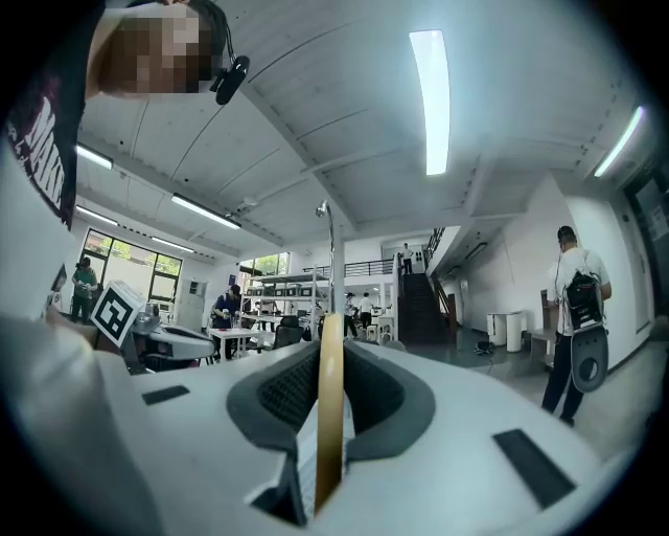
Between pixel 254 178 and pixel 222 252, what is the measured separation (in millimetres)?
3129

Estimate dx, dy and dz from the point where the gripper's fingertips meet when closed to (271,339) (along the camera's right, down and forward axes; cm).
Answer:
(-120.7, 139.2, 266.8)

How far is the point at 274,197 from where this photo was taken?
7.361 ft

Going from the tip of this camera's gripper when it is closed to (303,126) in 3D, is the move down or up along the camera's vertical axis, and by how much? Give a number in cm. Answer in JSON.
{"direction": "up", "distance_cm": 137.7}

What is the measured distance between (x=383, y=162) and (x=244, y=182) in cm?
185.1

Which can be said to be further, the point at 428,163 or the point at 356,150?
the point at 356,150

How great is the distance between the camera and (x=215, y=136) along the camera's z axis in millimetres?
1150

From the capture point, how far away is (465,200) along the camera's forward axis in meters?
1.977

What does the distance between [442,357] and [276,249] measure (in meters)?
4.374

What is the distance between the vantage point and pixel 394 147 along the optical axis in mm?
1338

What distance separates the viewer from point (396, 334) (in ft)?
12.149

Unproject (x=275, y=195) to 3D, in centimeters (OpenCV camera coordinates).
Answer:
(-88.9, -106.6, 220.5)

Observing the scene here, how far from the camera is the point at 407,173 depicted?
1708 millimetres

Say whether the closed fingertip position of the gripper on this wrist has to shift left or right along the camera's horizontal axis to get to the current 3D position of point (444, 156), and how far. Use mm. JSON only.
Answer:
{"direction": "right", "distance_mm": 941}

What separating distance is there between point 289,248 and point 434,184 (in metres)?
3.176

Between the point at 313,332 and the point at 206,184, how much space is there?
9.050 feet

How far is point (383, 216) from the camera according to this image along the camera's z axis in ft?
8.872

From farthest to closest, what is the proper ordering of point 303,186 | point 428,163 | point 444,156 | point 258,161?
1. point 303,186
2. point 258,161
3. point 428,163
4. point 444,156

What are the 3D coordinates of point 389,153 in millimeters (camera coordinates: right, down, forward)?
(611, -1231, 1468)

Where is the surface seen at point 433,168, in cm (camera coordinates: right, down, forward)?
(89.9, -87.9, 115.2)

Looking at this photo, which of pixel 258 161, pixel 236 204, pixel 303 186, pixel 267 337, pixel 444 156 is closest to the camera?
pixel 444 156

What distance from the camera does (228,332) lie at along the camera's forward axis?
7.486ft

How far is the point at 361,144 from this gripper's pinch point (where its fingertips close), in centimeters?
186.4

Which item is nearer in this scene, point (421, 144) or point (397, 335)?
point (421, 144)

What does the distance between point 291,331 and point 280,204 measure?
2.038m

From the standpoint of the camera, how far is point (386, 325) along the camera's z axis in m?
4.033

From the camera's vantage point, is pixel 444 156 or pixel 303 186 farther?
pixel 303 186
